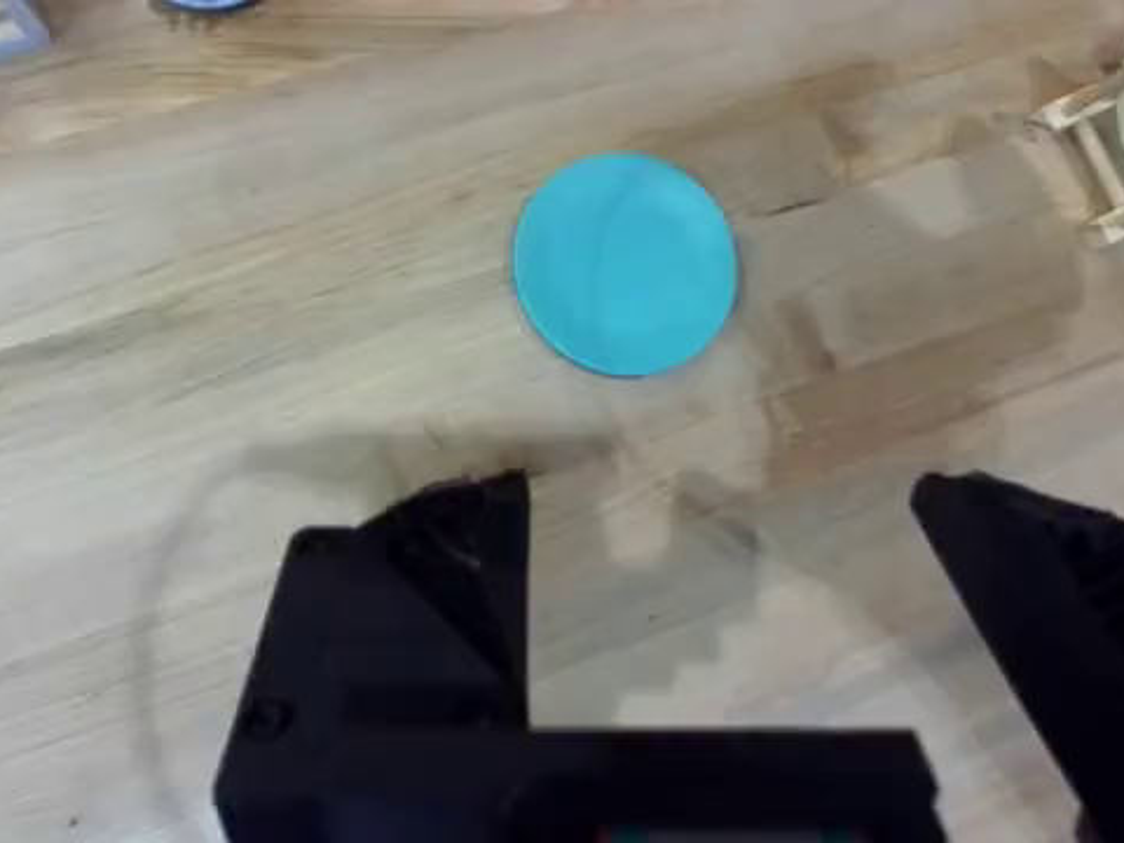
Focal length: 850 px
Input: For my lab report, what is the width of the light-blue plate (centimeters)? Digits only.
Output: 11.4
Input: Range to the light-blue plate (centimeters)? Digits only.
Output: 43.3
